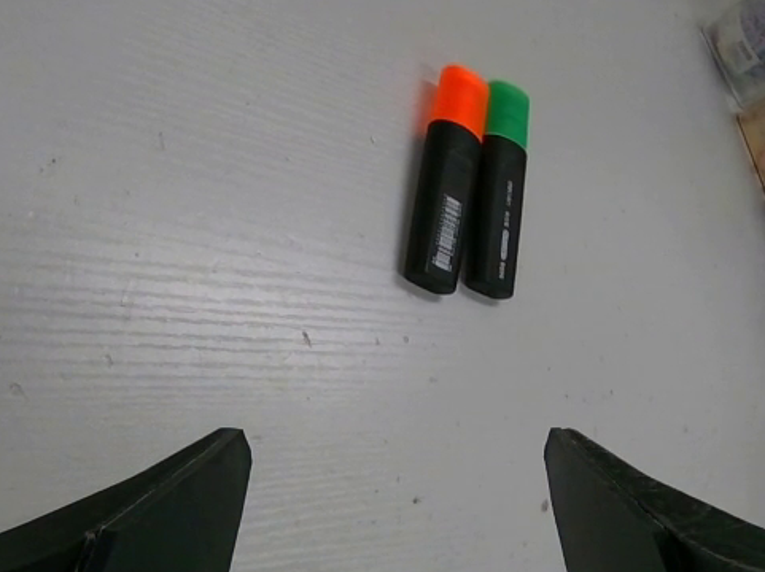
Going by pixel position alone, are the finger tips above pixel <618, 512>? Yes.
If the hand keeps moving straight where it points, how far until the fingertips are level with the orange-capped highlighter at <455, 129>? About 0.164 m, forward only.
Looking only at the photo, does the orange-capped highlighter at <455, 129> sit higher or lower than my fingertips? In the photo, the orange-capped highlighter at <455, 129> appears higher than the fingertips.
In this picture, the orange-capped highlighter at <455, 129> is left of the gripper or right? I'm going with right.
